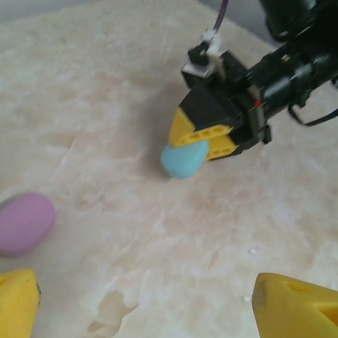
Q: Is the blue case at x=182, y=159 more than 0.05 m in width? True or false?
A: false
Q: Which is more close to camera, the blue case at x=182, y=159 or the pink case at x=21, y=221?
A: The pink case is closer.
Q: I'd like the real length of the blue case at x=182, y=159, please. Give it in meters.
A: Estimated 0.047 m.
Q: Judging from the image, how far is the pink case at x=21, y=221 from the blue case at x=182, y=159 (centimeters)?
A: roughly 16.6 cm
